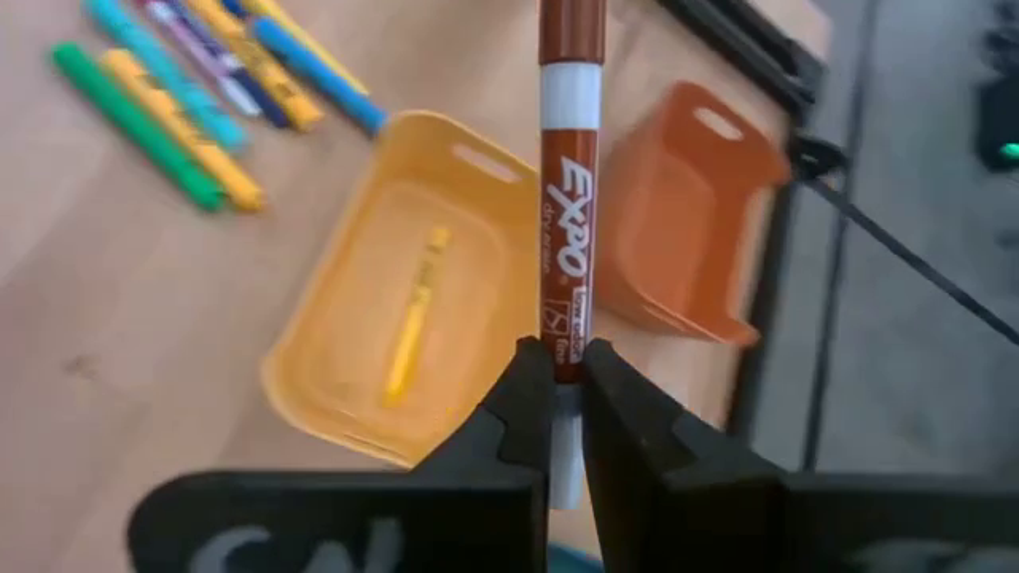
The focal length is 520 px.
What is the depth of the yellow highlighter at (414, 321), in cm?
37.6
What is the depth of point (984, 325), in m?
2.349
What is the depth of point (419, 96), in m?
0.400
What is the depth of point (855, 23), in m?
2.310
